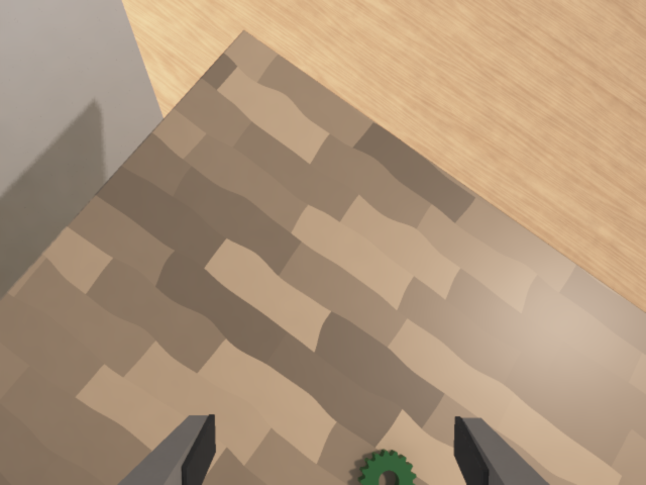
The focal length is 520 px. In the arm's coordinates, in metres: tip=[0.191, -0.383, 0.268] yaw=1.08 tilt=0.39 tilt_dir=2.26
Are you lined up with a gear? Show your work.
Gear: pixel (387, 464)
Where the gripper would land: (282, 392)
Error right in the image ≈ 0.080 m
Error up in the image ≈ -0.052 m
Image right, in the arm's axes = (cos(yaw), sin(yaw)) = (cos(1.08), sin(1.08)) = (0.471, 0.882)
Image up, in the arm's axes = (-sin(yaw), cos(yaw)) = (-0.882, 0.471)
Move = error right × image right + error up × image up = 0.080 × (0.471, 0.882) + (-0.052) × (-0.882, 0.471) = (0.084, 0.046) m
Target = tip + move = (0.191, -0.383) + (0.084, 0.046) = (0.275, -0.337) m
Length of the move = √(0.084² + 0.046²) = 0.096 m
Lined up (within 0.02 m)? 0.096 ≥ 0.02, so no
